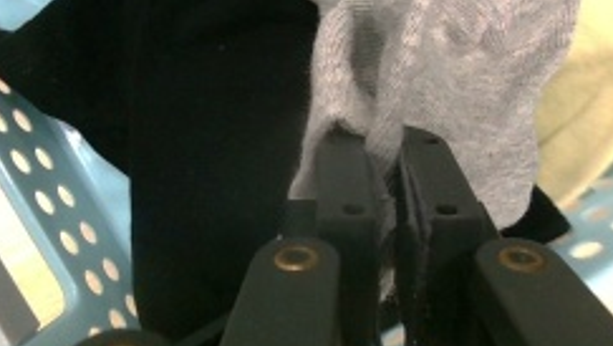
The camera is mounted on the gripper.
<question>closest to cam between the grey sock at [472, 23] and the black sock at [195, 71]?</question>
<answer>The grey sock</answer>
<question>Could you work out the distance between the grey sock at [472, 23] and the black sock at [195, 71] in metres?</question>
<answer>0.119 m</answer>
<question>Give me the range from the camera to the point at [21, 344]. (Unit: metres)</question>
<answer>0.141 m</answer>
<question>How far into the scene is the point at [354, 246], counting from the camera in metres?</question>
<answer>0.079 m</answer>
